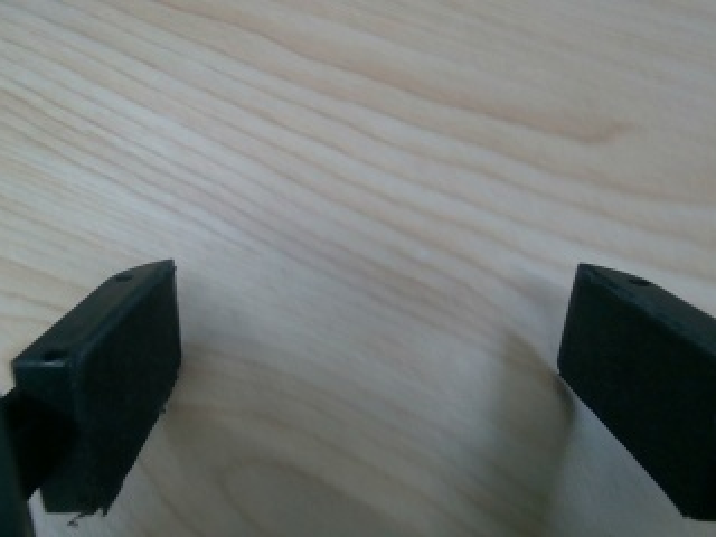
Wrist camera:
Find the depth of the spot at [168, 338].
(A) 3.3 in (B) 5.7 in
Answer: A
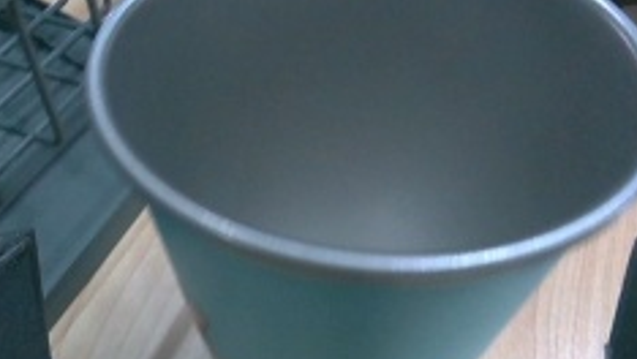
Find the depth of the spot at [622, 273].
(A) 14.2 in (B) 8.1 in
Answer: B
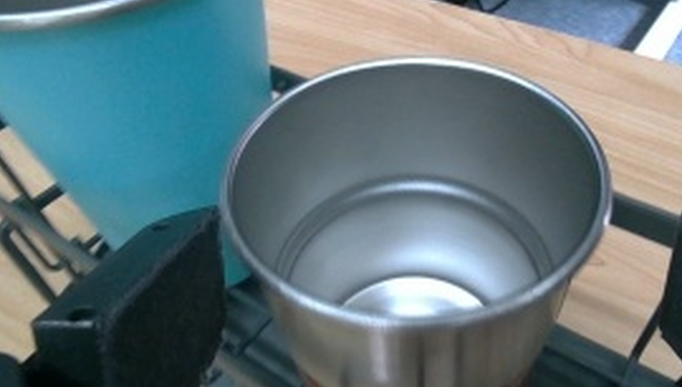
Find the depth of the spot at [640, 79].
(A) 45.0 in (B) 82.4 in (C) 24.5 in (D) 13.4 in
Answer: D
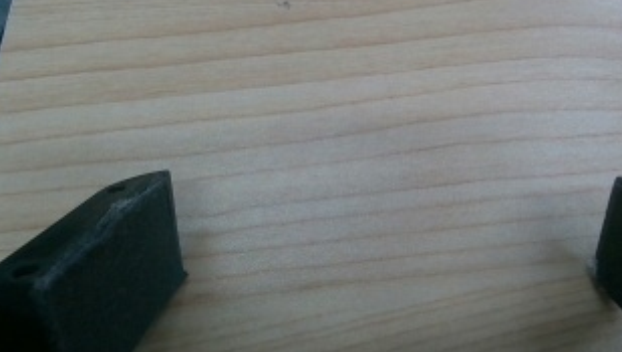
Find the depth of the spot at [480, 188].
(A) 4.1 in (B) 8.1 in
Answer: A
